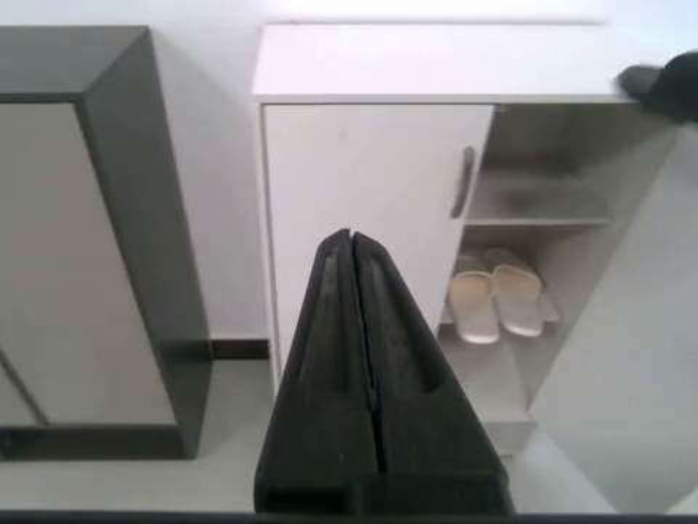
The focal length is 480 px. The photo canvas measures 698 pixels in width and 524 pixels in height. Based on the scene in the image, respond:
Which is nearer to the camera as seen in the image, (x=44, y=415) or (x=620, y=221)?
(x=620, y=221)

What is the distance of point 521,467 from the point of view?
1003mm

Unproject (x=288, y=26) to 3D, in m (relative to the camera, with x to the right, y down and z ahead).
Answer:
(-0.090, -0.342, 0.698)

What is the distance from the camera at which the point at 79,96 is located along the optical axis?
47.7 centimetres

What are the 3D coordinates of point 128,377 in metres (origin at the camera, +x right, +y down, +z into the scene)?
(-0.365, 0.190, 0.761)

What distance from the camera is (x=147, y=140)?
67.3cm

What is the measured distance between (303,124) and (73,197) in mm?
285

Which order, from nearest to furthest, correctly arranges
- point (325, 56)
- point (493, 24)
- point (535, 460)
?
point (325, 56) < point (493, 24) < point (535, 460)

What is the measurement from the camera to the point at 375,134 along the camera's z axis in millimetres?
531

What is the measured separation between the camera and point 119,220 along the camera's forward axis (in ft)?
1.88

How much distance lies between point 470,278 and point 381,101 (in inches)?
17.56

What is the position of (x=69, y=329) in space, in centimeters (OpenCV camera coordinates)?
(-41.9, 10.1, 68.2)

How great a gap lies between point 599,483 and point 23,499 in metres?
1.03

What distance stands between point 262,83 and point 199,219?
0.44m

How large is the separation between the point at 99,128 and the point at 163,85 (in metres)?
0.26

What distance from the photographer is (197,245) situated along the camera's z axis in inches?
36.70

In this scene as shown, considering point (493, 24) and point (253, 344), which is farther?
point (253, 344)

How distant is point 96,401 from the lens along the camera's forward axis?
79.8 centimetres

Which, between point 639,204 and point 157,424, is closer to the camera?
point 639,204

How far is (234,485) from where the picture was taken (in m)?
0.93

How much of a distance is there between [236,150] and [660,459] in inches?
30.56

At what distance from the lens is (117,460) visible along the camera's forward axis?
0.94 metres

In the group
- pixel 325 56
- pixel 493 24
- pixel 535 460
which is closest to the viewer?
pixel 325 56
